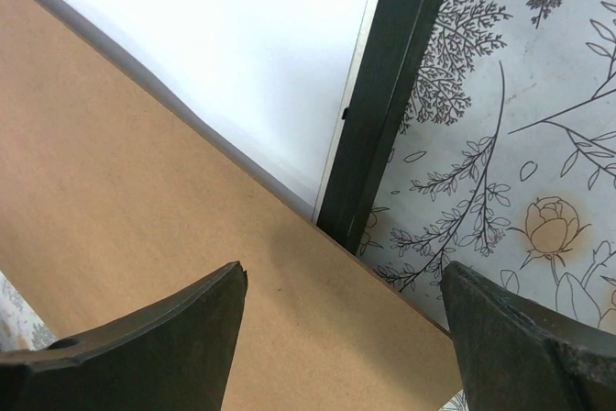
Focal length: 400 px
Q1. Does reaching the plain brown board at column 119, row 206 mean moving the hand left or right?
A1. To reach the plain brown board at column 119, row 206, the hand has to go left.

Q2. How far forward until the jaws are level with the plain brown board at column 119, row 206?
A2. In the gripper's forward direction, the gap from the tips to the plain brown board at column 119, row 206 measures 3.2in.

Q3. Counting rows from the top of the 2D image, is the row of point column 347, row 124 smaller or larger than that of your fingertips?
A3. The row number is smaller for point column 347, row 124.

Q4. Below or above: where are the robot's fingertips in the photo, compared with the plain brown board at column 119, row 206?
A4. The robot's fingertips appear below the plain brown board at column 119, row 206 in the photo.

